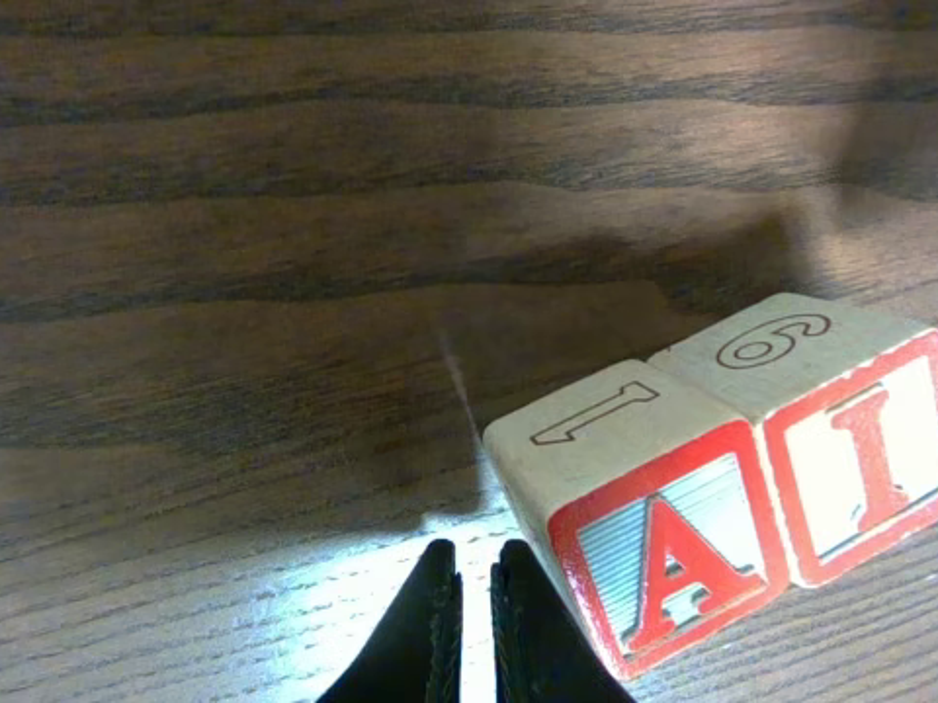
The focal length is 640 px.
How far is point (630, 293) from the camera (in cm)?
10.4
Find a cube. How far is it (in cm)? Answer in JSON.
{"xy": [829, 370], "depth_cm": 8.4}
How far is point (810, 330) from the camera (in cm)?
9.3
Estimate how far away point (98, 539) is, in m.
0.092
